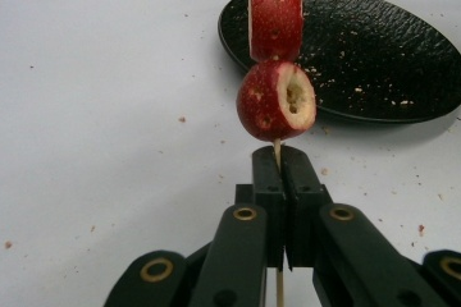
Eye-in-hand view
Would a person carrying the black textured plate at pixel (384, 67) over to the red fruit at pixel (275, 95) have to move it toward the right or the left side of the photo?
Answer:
left
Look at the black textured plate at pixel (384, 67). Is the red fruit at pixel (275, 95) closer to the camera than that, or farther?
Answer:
closer
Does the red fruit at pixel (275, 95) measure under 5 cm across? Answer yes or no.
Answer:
yes
